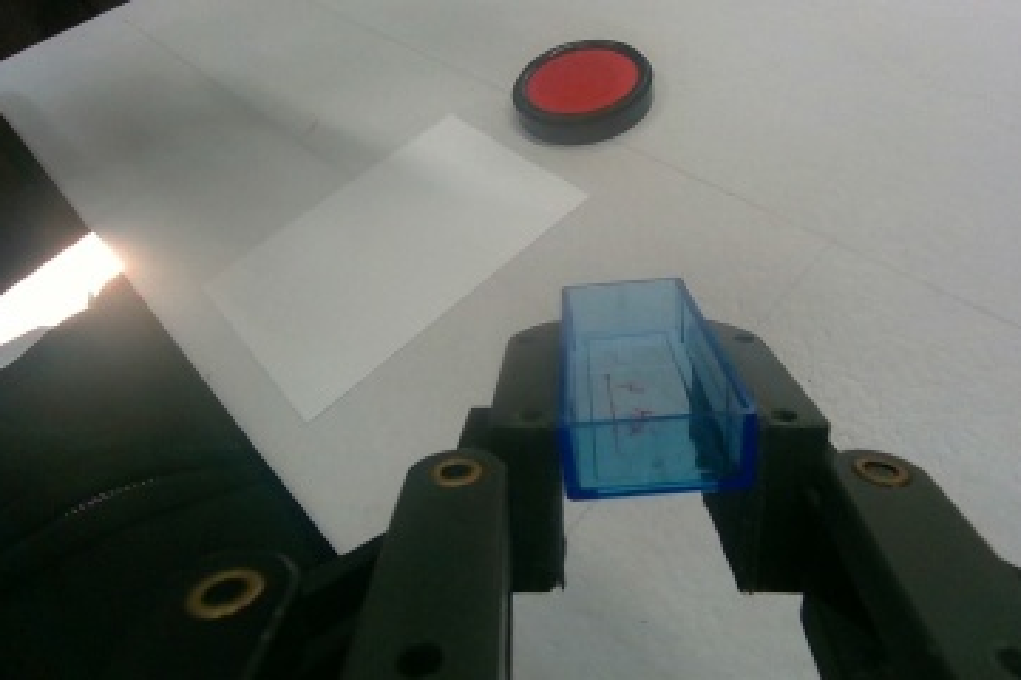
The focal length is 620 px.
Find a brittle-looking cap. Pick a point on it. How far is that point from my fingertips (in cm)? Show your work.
Where the fingertips would meet: at (623, 374), depth ≈ 11.2 cm
Brittle-looking cap: at (653, 389), depth ≈ 8.7 cm
Forward = object depth − fingertip depth = 8.7 − 11.2 = -2.5 cm
Right of the fingertips ≈ 0.2 cm
Down from the fingertips ≈ 0.1 cm
Distance = √(forward² + right² + down²) = √((-2.5)² + 0.2² + 0.1²) = 2.5 cm
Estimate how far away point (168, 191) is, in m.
0.322
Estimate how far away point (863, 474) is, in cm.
7.0
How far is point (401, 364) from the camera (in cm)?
23.3
